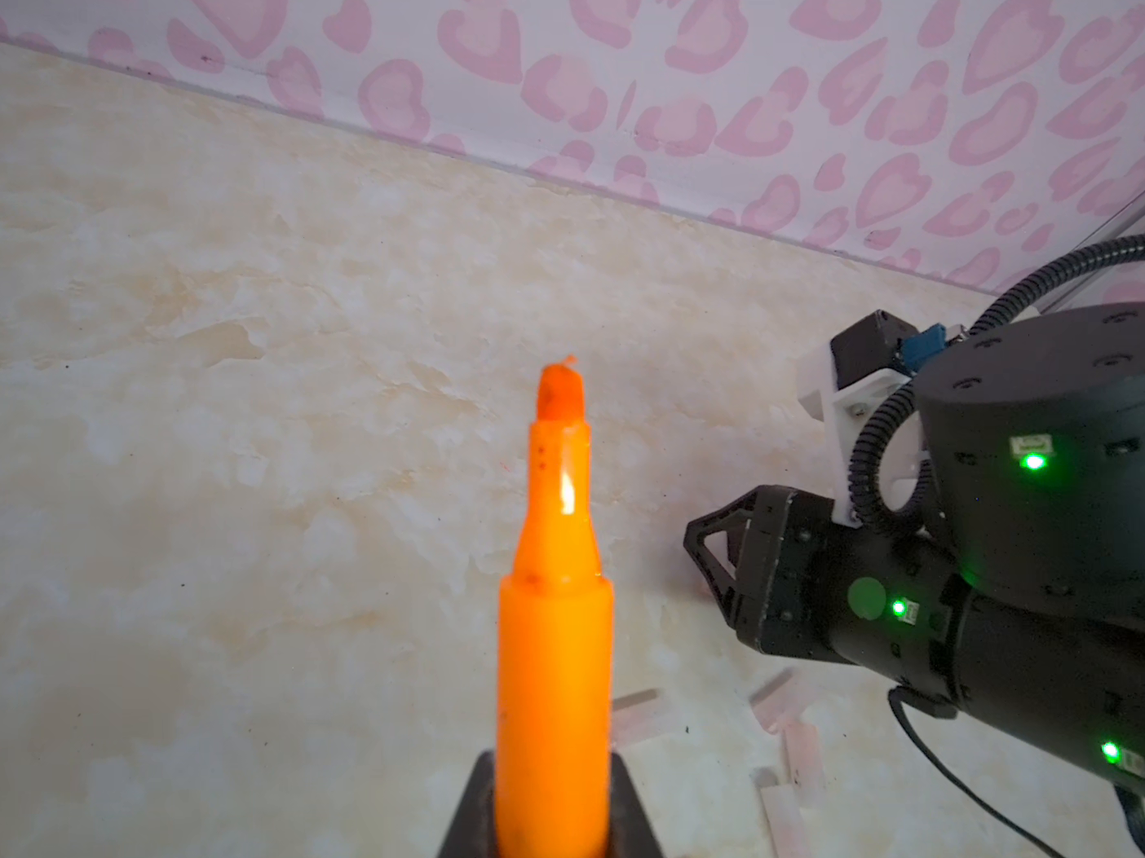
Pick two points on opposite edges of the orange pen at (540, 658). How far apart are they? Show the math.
Physical span ≈ 1.4 cm
Opposite edges: (499, 658), (610, 660)
Span in the image = √((610 - 499)² + (660 - 658)²) = 111 px
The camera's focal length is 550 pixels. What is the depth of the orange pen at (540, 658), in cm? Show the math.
Distance = focal length · physical span / span in the image = 550 · 1.4 / 111 = 6.9 cm
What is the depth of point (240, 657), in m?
0.235
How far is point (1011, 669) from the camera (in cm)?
16.5
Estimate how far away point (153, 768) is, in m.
0.208
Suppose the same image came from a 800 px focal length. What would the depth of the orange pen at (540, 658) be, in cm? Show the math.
Distance = focal length · physical span / span in the image = 800 · 1.4 / 111 = 10.1 cm
